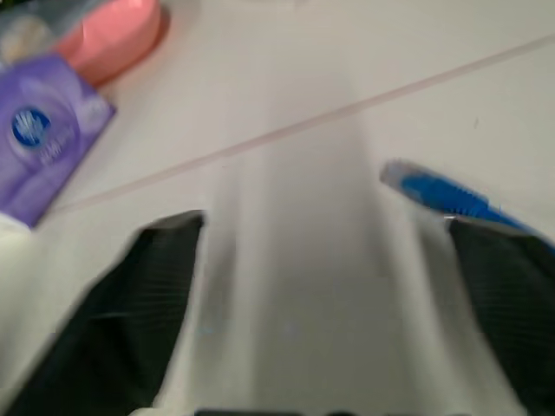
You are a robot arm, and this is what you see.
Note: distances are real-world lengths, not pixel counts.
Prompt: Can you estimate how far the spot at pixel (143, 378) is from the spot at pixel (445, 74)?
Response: 171 millimetres.

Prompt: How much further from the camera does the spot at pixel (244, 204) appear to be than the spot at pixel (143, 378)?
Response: 100 millimetres.

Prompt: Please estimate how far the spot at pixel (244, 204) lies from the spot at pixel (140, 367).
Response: 107 millimetres.

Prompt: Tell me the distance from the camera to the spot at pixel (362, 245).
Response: 131 millimetres.

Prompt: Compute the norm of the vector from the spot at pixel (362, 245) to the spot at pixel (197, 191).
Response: 97 millimetres.

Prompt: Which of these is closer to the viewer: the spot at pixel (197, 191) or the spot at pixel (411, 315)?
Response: The spot at pixel (411, 315).

